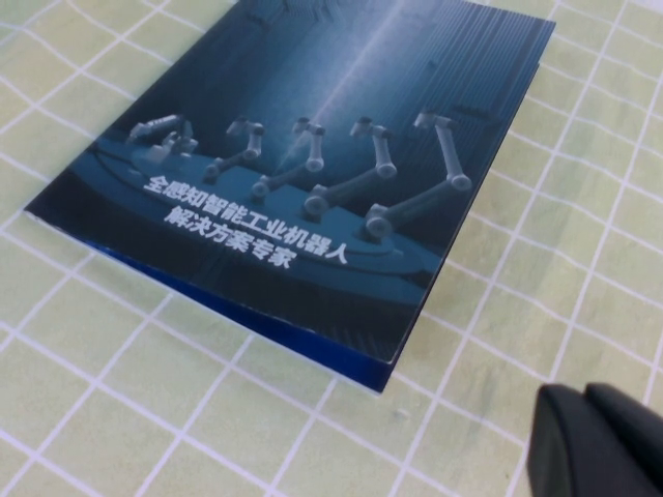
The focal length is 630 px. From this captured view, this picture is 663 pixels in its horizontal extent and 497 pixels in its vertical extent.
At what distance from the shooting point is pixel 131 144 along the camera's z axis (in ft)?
1.195

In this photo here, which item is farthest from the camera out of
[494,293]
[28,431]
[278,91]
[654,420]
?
[278,91]

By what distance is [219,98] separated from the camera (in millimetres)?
391

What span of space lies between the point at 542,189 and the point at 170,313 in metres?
0.239

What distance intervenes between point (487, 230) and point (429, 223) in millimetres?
40

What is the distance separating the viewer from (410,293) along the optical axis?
1.072 feet

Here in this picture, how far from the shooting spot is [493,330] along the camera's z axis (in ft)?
1.104

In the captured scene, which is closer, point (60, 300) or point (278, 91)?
point (60, 300)

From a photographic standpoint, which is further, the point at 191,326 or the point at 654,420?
the point at 191,326

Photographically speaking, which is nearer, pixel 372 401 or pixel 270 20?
pixel 372 401

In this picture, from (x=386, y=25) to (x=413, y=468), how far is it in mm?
304

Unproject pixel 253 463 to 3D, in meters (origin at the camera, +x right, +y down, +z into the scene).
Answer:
(-0.034, 0.091, 0.284)

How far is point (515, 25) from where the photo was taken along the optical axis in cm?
46.3

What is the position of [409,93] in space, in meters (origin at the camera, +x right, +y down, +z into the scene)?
(0.052, -0.110, 0.410)

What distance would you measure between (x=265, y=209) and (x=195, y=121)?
0.079 meters

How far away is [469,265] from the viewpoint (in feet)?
1.173

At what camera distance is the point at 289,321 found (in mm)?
308

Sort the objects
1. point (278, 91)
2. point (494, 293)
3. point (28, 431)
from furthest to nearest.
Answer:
point (278, 91), point (494, 293), point (28, 431)

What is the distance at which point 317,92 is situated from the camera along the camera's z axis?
400mm

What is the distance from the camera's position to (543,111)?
43.6 cm

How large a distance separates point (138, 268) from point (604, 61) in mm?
371

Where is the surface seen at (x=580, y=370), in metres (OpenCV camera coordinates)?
(0.131, 0.057, 0.331)

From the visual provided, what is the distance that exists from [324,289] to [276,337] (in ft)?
0.114
